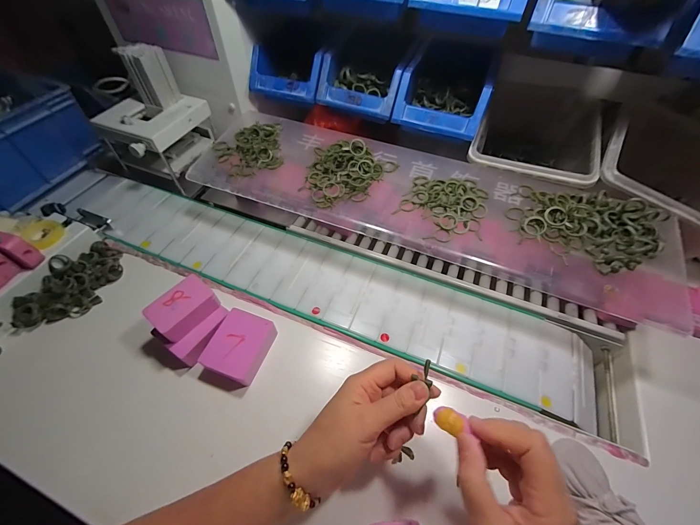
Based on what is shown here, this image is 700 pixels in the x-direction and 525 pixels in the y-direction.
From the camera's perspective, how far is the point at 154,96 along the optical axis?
0.487 meters

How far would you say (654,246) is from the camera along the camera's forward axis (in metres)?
0.334

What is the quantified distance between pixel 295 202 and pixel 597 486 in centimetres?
42.5

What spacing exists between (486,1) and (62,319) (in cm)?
62.6

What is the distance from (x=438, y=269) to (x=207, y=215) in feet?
1.249

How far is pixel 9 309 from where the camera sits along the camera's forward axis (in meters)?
0.379

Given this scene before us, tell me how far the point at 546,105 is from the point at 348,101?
0.326 metres

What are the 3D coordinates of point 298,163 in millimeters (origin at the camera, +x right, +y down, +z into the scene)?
(-73, -138, 430)

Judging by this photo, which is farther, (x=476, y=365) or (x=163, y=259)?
(x=163, y=259)

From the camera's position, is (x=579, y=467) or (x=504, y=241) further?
(x=504, y=241)

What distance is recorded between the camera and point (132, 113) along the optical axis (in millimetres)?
497

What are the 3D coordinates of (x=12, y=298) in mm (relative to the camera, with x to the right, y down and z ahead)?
(-417, 44, 378)

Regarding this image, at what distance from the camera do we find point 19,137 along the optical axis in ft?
1.572

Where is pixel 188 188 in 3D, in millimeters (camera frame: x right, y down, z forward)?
(-289, -133, 548)

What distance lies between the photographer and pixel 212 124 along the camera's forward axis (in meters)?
0.559

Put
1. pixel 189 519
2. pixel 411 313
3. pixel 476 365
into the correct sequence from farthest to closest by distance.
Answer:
pixel 411 313
pixel 476 365
pixel 189 519

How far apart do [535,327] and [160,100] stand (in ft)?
2.133

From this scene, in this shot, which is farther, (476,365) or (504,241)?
(504,241)

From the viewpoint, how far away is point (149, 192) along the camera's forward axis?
532 mm

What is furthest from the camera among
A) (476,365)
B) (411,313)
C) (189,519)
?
(411,313)

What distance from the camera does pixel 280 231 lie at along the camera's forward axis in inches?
19.16

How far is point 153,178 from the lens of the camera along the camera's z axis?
60.4 cm

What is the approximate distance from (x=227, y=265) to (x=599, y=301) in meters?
0.509
